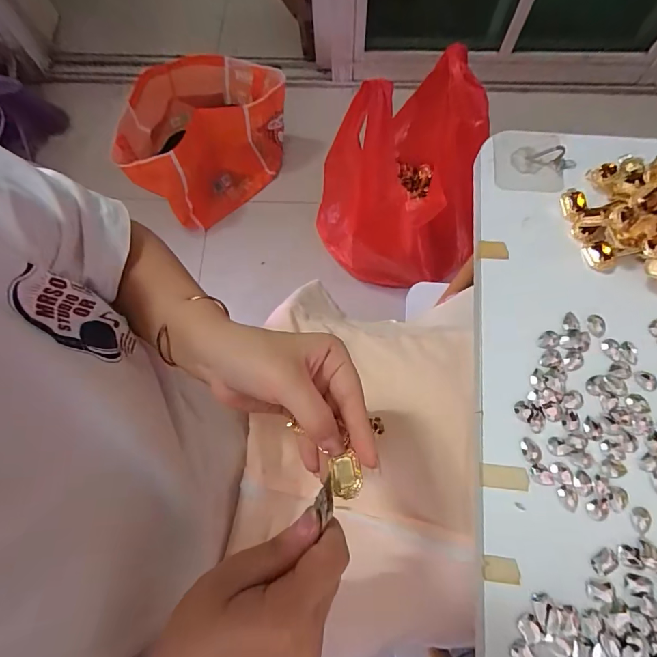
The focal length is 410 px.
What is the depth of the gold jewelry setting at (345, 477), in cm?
23.3
